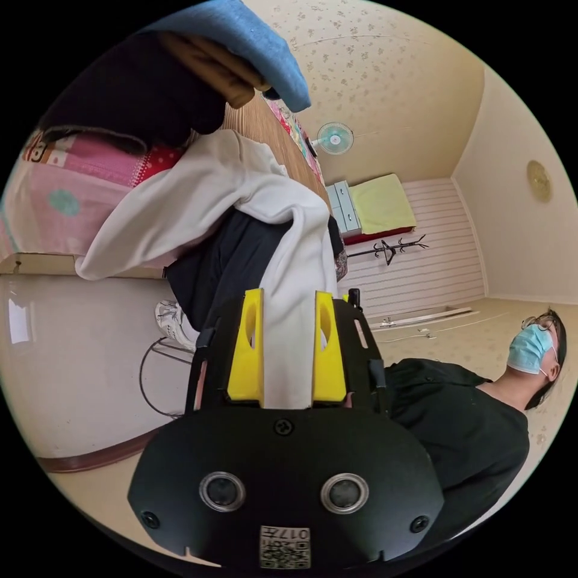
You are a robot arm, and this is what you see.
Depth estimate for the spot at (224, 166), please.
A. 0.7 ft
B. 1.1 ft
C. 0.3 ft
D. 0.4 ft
B.

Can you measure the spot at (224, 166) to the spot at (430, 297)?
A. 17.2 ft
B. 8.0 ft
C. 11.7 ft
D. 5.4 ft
A.

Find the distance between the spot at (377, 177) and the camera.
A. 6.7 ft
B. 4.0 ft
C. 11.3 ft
C.

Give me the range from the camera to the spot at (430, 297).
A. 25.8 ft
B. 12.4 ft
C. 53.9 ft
B.

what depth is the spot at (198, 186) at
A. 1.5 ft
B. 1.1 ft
B.

